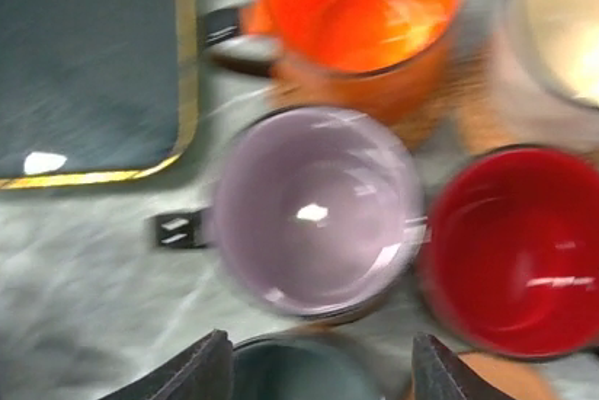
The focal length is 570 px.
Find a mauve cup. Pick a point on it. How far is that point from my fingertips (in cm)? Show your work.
Where the fingertips would meet: at (320, 344), depth ≈ 14.9 cm
Mauve cup: at (311, 221), depth ≈ 32.4 cm
Forward = object depth - fingertip depth = 32.4 - 14.9 = 17.5 cm
Right of the fingertips ≈ -1.1 cm
Down from the fingertips ≈ -4.8 cm
Total distance = √(forward² + right² + down²) = √(17.5² + (-1.1)² + (-4.8)²) = 18.2 cm
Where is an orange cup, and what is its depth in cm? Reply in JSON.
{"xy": [356, 3], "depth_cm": 31.5}
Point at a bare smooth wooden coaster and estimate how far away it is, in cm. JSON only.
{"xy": [515, 378], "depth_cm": 31.0}
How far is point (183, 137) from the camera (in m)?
0.321
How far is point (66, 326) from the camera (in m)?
0.339
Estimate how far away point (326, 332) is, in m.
0.323
